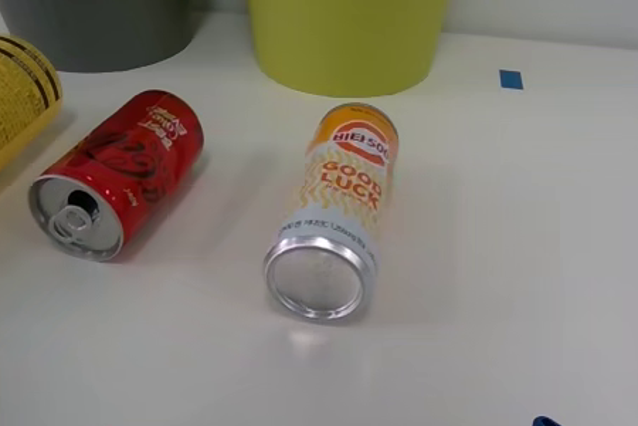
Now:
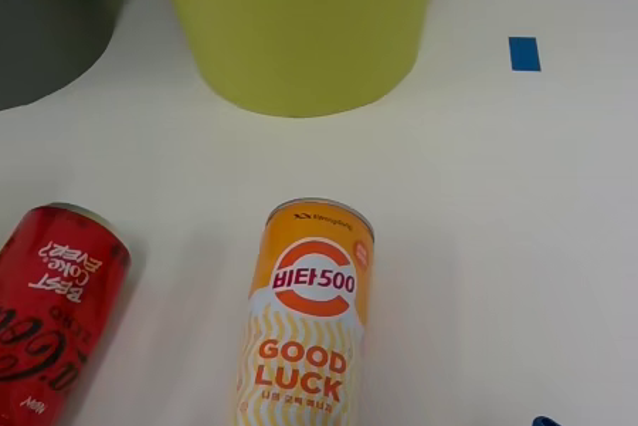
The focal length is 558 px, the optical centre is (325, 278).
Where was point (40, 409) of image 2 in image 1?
[134, 203]
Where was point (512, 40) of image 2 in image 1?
[502, 71]
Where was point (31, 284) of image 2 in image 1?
[141, 123]
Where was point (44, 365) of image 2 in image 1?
[142, 176]
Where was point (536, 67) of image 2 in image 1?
[520, 87]
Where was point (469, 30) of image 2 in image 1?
[469, 63]
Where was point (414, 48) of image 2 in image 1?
[427, 63]
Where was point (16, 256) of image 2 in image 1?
[130, 110]
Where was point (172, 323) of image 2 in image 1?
[228, 197]
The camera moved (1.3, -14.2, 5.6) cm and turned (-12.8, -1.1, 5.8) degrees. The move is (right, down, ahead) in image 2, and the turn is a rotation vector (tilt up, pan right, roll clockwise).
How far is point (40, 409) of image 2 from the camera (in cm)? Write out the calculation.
In image 1: (134, 203)
Lens distortion: small
Corrected for the turn = (134, 203) rotated by (12.8, 1.1, -5.8) degrees = (123, 92)
Shift in y = 92 - 409 = -317 px
Pixels from centre = 92 - 278 = -186 px
Depth = (focal length * move down - pixels from centre * move ahead) / shift = (558 * (-14.2) - (-186) * 5.6) / (-317) = (-7923.6 - (-1041.6)) / (-317) = -6882 / (-317) = 21.7 cm
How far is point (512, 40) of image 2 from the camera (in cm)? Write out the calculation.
In image 1: (502, 71)
Lens distortion: small
Corrected for the turn = (502, 71) rotated by (12.8, 1.1, -5.8) degrees = (505, -109)
Shift in y = -109 - 40 = -149 px
Pixels from centre = -109 - 278 = -387 px
Depth = (focal length * move down - pixels from centre * move ahead) / shift = (558 * (-14.2) - (-387) * 5.6) / (-149) = (-7923.6 - (-2167.2)) / (-149) = -5756.4 / (-149) = 38.6 cm
